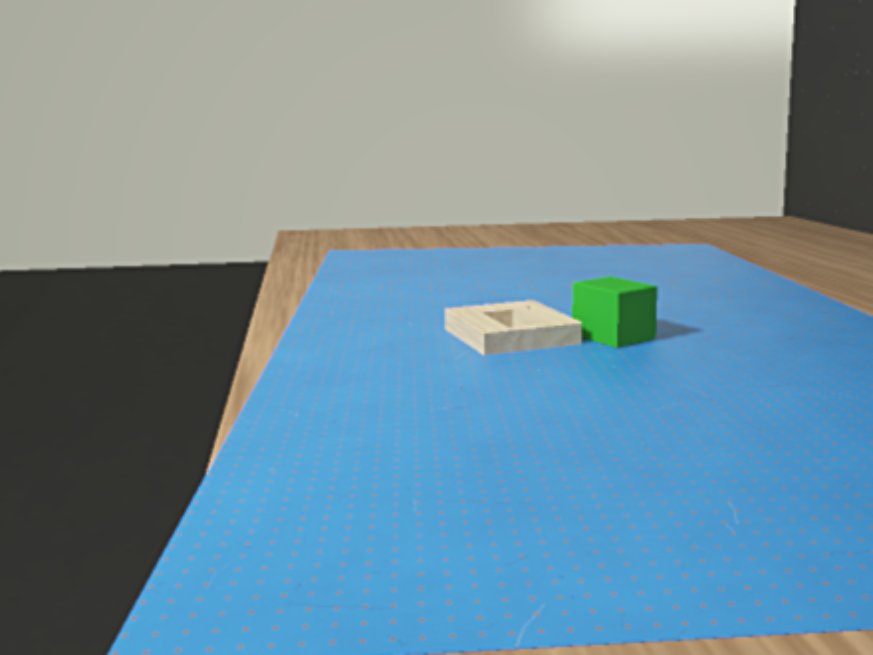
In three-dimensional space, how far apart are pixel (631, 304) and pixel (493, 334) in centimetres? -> 9cm
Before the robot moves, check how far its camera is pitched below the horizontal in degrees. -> 14 degrees
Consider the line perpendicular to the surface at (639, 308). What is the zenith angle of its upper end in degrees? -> 90 degrees
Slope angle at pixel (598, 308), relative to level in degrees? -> 90 degrees
